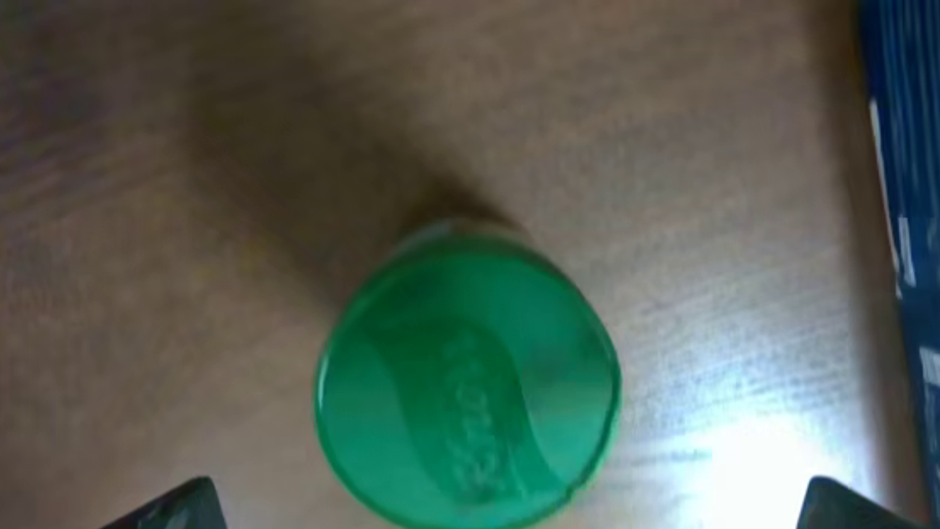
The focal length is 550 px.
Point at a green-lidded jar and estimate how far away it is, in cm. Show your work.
Location: (466, 398)
Edges: (368, 506), (566, 279)
Apparent size = sqrt((566 - 368)**2 + (506 - 279)**2) = 301 px
True size ~ 6.5 cm
Depth = focal length * true size / apparent size = 550 * 6.5 / 301 = 11.9 cm
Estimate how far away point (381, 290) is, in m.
0.110
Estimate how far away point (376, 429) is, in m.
0.114
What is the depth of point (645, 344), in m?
0.206
